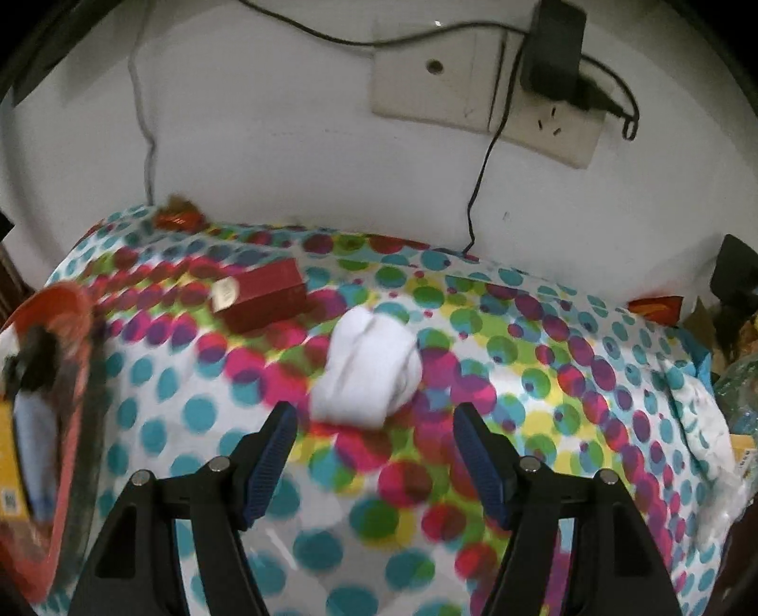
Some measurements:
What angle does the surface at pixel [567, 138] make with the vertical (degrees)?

2°

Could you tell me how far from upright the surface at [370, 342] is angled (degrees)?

80°

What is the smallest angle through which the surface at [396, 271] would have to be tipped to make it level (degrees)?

0°

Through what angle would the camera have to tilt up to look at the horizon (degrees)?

48°

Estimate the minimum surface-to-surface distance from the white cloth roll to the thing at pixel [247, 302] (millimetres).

50 mm

